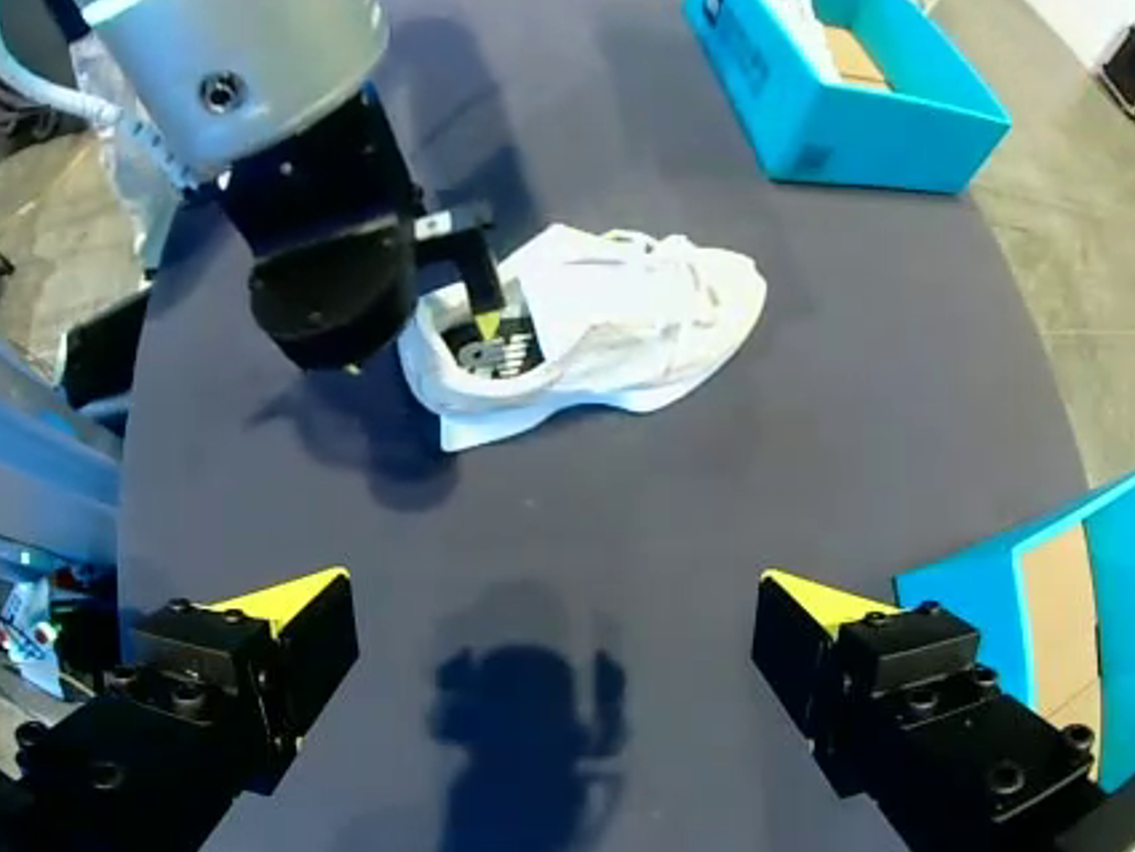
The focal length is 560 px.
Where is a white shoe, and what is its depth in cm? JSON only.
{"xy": [636, 313], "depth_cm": 34.7}
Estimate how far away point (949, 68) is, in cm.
51.0
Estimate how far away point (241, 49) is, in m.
0.127
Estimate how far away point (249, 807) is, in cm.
28.5
